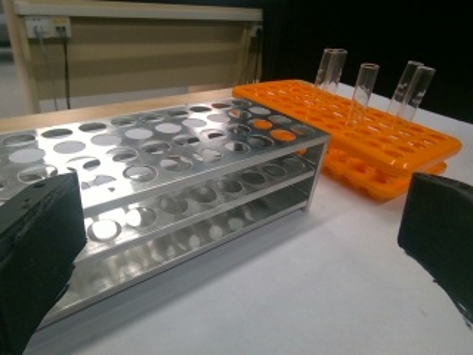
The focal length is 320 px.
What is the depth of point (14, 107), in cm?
223.4
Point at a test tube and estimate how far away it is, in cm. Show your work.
Pixel: (334, 55)
Endpoints: (324, 89), (335, 49)
Apparent span = √((335 − 324)² + (89 − 49)²) = 41 px
Actual span ≈ 4.3 cm
Depth = focal length × actual span / apparent span = 320 × 4.3 / 41 = 33.6 cm
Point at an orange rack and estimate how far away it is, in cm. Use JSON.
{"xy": [383, 147], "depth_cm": 30.2}
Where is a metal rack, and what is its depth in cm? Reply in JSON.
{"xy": [194, 172], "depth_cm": 18.3}
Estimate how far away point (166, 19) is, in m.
1.58
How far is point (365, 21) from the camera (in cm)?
117.0
